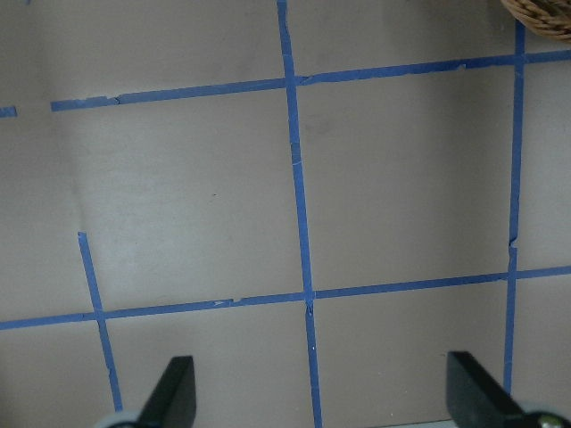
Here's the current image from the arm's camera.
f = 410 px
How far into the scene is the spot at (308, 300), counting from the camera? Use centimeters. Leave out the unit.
48.7
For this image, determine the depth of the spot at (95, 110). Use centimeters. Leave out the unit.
43.1
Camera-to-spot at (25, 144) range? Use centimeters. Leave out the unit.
43.8
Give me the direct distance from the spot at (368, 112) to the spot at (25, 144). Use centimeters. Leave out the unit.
36.4
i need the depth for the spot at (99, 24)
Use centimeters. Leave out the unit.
41.1
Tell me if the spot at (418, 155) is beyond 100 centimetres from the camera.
No.
